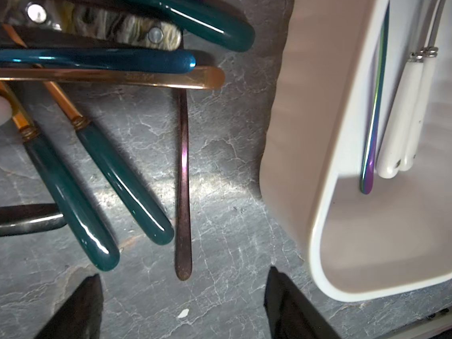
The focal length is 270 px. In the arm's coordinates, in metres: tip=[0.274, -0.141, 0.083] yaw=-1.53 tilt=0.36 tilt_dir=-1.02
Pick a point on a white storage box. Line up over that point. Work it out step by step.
White storage box: pixel (392, 241)
Going straight down, the gripper lands at: (152, 200)
Gap right in the image ~ 0.165 m
Gap up in the image ~ -0.047 m
Image right, in the arm's axes = (cos(yaw), sin(yaw)) = (cos(-1.53), sin(-1.53)) = (0.041, -0.999)
Image up, in the arm's axes = (-sin(yaw), cos(yaw)) = (0.999, 0.041)
Move = gap right * image right + gap up * image up = 0.165 * (0.041, -0.999) + (-0.047) * (0.999, 0.041) = (-0.040, -0.167) m
Goal = tip + move = (0.274, -0.141) + (-0.040, -0.167) = (0.234, -0.308) m
Distance to move = sqrt((-0.040)**2 + (-0.167)**2) = 0.172 m
Lined up to begin with (within 0.02 m)? 0.172 >= 0.02, so no
